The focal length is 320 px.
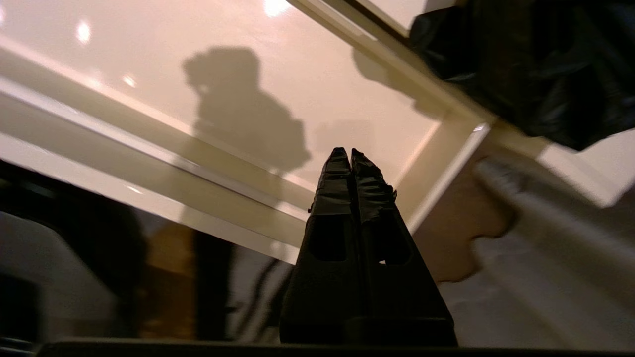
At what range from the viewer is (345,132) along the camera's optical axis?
0.372m

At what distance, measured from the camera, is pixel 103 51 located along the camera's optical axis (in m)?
0.300

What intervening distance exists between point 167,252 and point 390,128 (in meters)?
0.584

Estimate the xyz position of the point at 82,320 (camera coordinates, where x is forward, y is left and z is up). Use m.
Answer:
(0.478, 0.355, -0.211)

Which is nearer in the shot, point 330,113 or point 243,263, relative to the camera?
point 330,113

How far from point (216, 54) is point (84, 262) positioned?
355mm

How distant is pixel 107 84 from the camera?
0.314 metres

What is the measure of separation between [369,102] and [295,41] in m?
0.103

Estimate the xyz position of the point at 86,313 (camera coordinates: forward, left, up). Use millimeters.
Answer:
(474, 346, -198)

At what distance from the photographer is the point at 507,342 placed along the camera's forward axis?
781 millimetres

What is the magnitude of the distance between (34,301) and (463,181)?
0.870 metres

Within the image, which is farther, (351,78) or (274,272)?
(274,272)

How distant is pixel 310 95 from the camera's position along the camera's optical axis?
1.139 feet

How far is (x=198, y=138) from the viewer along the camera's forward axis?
35.2 cm

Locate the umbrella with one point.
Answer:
[521,64]

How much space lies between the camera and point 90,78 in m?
0.309

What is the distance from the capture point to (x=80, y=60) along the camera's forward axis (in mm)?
301
